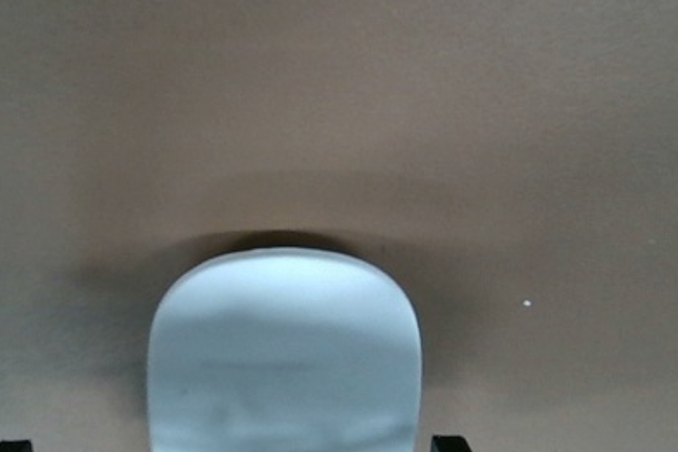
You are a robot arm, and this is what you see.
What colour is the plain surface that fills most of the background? The background surface is a greyish brown.
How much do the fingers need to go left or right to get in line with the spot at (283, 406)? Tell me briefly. Maybe 1.2 cm right.
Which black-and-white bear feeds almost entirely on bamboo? The giant panda feeds almost entirely on bamboo.
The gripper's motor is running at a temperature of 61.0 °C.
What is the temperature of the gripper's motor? 61.0 °C
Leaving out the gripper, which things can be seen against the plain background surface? A pale rounded object and a tiny white fleck
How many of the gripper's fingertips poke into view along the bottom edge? Two
